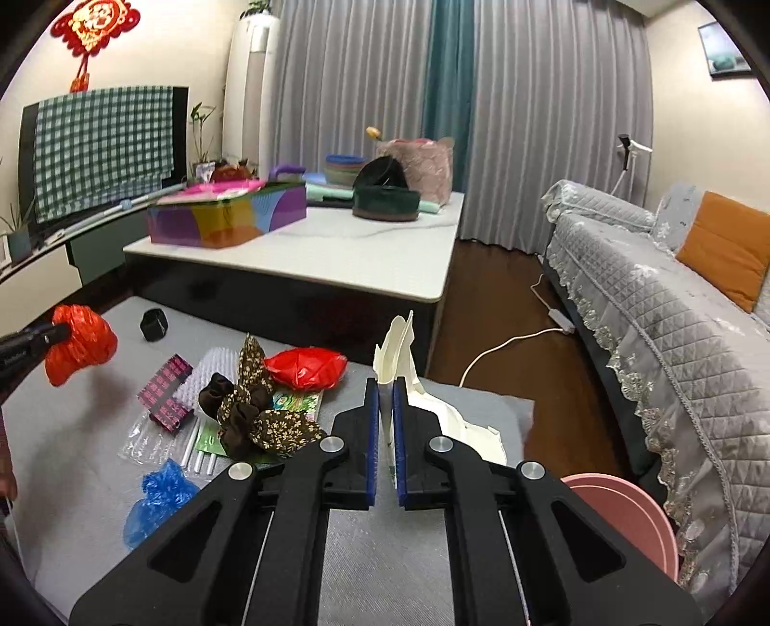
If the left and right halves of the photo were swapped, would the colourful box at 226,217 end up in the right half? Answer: Yes.
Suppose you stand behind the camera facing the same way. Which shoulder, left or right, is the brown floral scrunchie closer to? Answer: Left.
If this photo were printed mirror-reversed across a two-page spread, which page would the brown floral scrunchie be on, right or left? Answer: Right.
